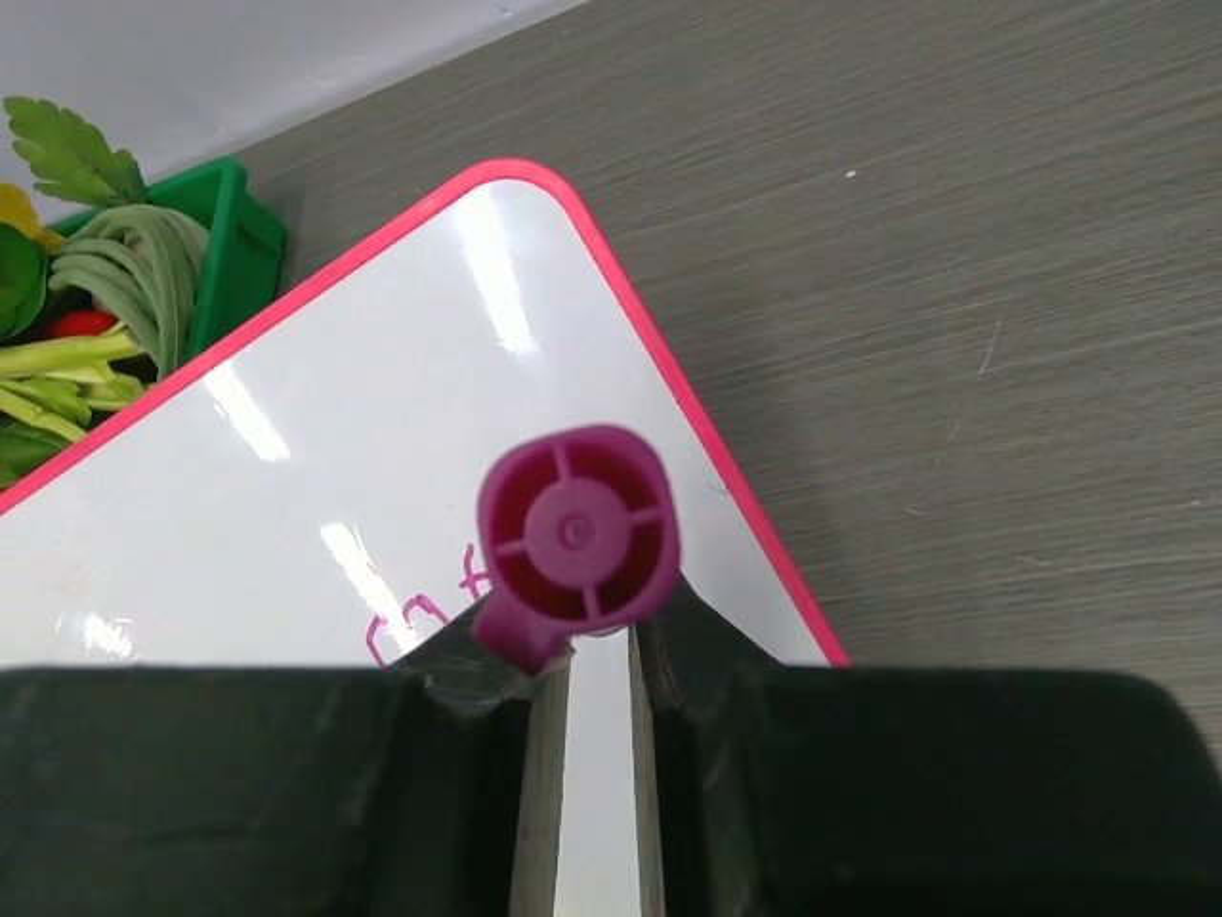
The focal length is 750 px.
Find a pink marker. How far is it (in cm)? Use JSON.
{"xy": [577, 537], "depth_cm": 7.1}
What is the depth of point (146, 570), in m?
0.256
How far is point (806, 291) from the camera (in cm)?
36.6
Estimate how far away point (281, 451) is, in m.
0.240
